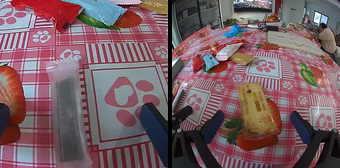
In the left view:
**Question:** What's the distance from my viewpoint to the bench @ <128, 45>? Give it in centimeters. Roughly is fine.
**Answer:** ~15 cm

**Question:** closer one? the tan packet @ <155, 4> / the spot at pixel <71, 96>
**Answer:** The spot at pixel <71, 96>

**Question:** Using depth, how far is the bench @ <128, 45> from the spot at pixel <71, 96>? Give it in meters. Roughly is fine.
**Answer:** ~0.08 m

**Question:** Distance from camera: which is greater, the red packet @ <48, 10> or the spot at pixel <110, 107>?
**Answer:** The red packet @ <48, 10>

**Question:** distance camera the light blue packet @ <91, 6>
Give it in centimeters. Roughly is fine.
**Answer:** ~16 cm

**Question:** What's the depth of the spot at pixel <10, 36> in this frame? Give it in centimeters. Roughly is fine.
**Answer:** ~15 cm

